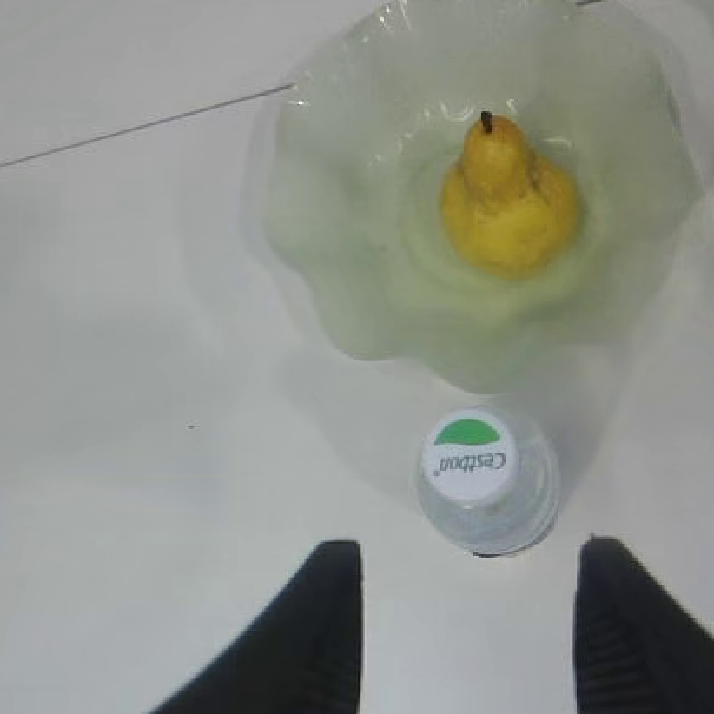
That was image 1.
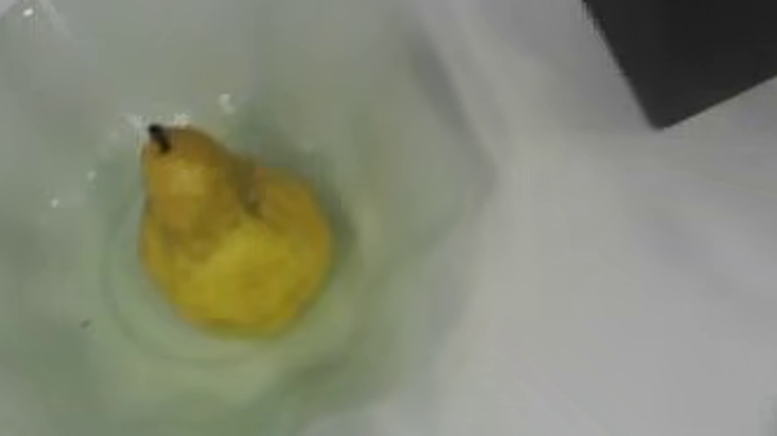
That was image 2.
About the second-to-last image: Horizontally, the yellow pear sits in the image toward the right.
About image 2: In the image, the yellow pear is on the left.
